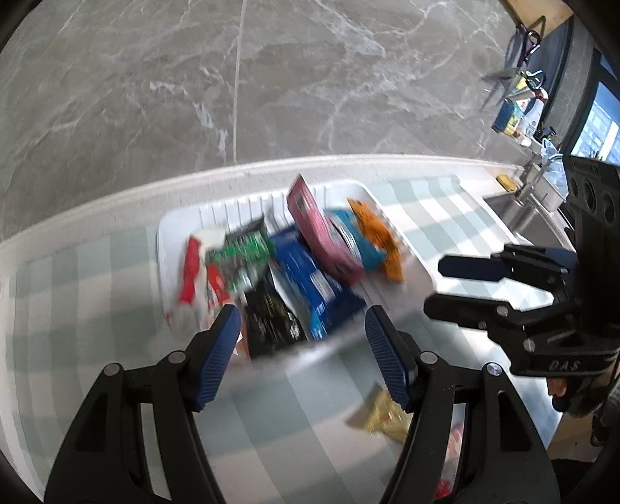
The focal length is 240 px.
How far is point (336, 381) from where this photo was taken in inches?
7.71

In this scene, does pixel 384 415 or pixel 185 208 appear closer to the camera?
pixel 384 415

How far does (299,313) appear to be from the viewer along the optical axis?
221 millimetres

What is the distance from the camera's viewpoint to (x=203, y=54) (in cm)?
14.8

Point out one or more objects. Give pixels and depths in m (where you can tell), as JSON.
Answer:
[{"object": "tap", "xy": [528, 193]}, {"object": "white ribbed tray", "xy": [415, 267], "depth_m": 0.270}, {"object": "gold packet", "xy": [387, 419], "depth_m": 0.162}, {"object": "grey marble wall", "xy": [271, 76], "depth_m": 0.197}]

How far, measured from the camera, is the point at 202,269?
7.78 inches

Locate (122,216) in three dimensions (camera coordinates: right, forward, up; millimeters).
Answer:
(-221, 220, 42)

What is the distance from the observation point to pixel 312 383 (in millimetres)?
192

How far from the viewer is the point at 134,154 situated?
0.621 feet

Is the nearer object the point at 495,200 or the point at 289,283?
the point at 289,283

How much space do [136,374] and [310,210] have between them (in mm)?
196

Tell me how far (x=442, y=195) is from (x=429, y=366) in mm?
467

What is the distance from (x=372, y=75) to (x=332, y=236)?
214mm

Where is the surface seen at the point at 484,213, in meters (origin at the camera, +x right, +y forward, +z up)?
(0.403, 0.445, 0.087)

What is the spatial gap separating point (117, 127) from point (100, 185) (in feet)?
0.245

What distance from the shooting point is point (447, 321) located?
0.123 meters

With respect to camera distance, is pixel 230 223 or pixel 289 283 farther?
pixel 230 223

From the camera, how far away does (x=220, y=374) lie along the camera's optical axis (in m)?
0.079
